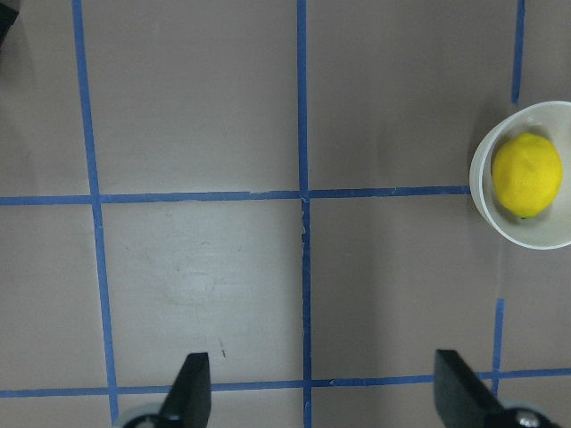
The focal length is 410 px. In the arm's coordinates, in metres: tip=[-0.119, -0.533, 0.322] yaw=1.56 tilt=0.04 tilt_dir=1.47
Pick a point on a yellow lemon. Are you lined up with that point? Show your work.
Yellow lemon: at (526, 167)
Going straight down, the gripper lands at: (288, 231)
Offset right in the picture ≈ 0.247 m
Offset up in the picture ≈ 0.071 m
Picture right, in the arm's axes = (cos(yaw), sin(yaw)) = (cos(1.56), sin(1.56)) = (0.011, 1.000)
Picture up, in the arm's axes = (-sin(yaw), cos(yaw)) = (-1.000, 0.011)
Move = offset right × picture right + offset up × picture up = 0.247 × (0.011, 1.000) + 0.071 × (-1.000, 0.011) = (-0.068, 0.248) m
Target = tip + move = (-0.119, -0.533) + (-0.068, 0.248) = (-0.187, -0.285) m
Distance to move = √((-0.068)² + 0.248²) = 0.257 m
Lined up (within 0.02 m)? 0.257 ≥ 0.02, so no
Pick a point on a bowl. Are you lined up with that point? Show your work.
Bowl: at (546, 231)
Going straight down, the gripper lands at: (288, 231)
Offset right in the picture ≈ 0.289 m
Offset up in the picture ≈ -0.002 m
Picture right, in the arm's axes = (cos(yaw), sin(yaw)) = (cos(1.56), sin(1.56)) = (0.011, 1.000)
Picture up, in the arm's axes = (-sin(yaw), cos(yaw)) = (-1.000, 0.011)
Move = offset right × picture right + offset up × picture up = 0.289 × (0.011, 1.000) + (-0.002) × (-1.000, 0.011) = (0.005, 0.289) m
Target = tip + move = (-0.119, -0.533) + (0.005, 0.289) = (-0.114, -0.244) m
Distance to move = √(0.005² + 0.289²) = 0.289 m
Lined up (within 0.02 m)? 0.289 ≥ 0.02, so no
